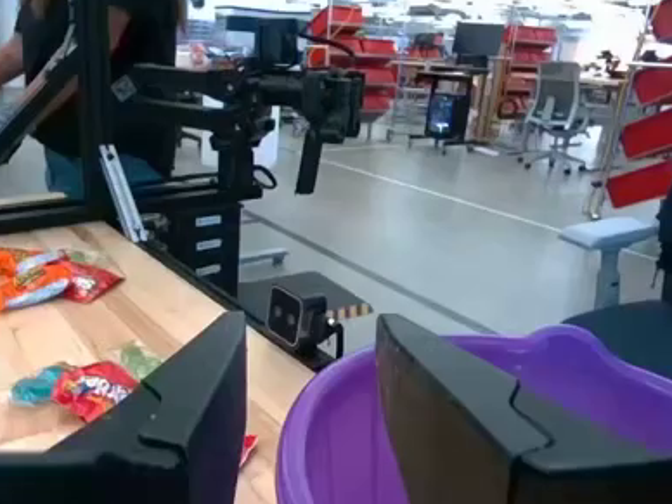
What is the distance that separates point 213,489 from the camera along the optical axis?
0.071m

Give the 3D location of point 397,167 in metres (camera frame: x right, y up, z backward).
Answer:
(0.538, 0.769, -5.167)

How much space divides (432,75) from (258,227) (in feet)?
8.112

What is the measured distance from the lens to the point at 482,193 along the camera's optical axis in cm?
475.5

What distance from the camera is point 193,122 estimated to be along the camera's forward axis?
2.805 ft

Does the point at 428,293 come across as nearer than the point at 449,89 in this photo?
Yes

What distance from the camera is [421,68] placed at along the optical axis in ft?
16.571

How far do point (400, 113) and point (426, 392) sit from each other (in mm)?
5563

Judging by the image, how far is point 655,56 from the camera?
3.864 m

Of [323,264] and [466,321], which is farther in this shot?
[323,264]

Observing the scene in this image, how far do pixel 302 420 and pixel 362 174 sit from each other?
502.1 cm

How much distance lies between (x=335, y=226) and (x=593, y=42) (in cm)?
283.0

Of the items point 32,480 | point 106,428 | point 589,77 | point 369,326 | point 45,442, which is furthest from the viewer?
point 589,77

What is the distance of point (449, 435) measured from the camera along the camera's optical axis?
77 mm

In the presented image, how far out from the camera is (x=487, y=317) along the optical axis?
8.960 feet

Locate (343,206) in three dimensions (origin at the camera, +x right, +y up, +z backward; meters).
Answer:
(0.046, 0.338, -4.236)

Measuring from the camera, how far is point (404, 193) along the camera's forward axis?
15.492 ft

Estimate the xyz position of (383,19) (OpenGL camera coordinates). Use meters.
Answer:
(0.400, 2.008, -4.885)

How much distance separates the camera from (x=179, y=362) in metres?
0.080

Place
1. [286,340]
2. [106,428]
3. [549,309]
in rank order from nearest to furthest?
[106,428] < [286,340] < [549,309]

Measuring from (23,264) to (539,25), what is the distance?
5.213 metres

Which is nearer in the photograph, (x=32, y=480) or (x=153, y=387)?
(x=32, y=480)

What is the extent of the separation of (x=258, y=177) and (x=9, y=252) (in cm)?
47.3
